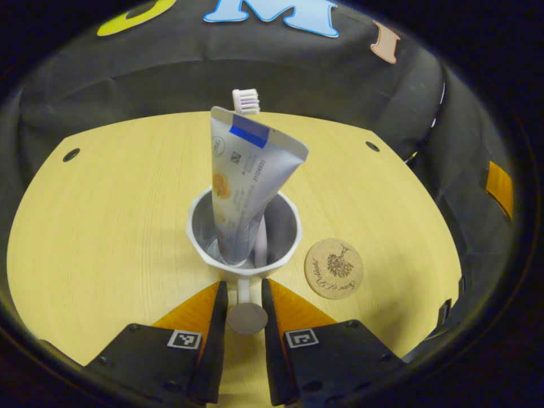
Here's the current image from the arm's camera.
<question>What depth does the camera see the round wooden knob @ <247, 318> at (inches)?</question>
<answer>3.5</answer>
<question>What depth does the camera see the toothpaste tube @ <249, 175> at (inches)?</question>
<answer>3.6</answer>
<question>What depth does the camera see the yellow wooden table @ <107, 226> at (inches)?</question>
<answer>6.8</answer>
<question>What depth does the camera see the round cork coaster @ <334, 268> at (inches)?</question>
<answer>8.9</answer>
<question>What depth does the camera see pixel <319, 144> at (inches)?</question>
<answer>16.3</answer>
